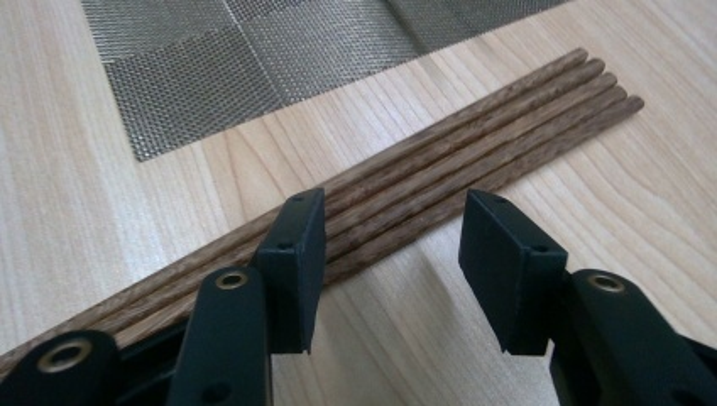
Could you check if point (127, 85) is closer to the camera than 8 centimetres? Return a boolean.
Answer: False
How much distance separates the camera from point (213, 212)? No need to be exact. Say it as you would aloud.
Answer: Twelve centimetres
Which has the larger depth value, point (235, 296) or point (109, 230)?
Answer: Point (109, 230)
From where this photo was taken, how far away is point (447, 295)? No need to be exact. Say it as you would aloud.
Answer: Twelve centimetres
From the camera's point of view, which is nearer: point (73, 120) or point (322, 308)?
Answer: Point (322, 308)
Judging from the image, how far is point (322, 308) from point (73, 120)? No need to be exact. Say it as you would aloud.
Answer: Eleven centimetres
What is the Euclidean distance between point (109, 230) and point (127, 85)? No need to be exact. Say it as you would aloud.
Answer: Six centimetres
